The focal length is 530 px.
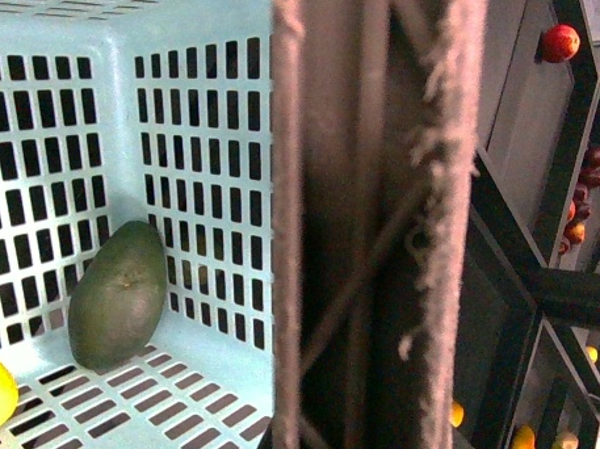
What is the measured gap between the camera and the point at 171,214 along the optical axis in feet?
1.088

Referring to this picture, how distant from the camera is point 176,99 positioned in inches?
11.92

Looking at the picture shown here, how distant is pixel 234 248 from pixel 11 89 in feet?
0.490

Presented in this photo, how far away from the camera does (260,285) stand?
30.5 cm

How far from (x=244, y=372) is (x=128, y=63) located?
0.199m

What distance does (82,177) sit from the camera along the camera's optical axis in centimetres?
32.7

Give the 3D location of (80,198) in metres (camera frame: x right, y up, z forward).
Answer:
(-0.139, 0.017, 0.330)

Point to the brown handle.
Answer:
(370, 231)

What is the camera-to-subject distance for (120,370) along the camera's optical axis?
1.062 ft

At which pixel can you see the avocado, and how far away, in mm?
(118,296), 324 mm

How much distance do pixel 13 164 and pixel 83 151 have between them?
42mm

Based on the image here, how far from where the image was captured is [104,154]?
331mm

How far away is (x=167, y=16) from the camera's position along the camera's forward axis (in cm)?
28.1

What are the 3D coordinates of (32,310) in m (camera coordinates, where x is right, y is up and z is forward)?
(-0.166, -0.052, 0.319)

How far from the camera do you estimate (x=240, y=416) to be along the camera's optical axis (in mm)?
298

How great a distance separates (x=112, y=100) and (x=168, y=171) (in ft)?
0.185
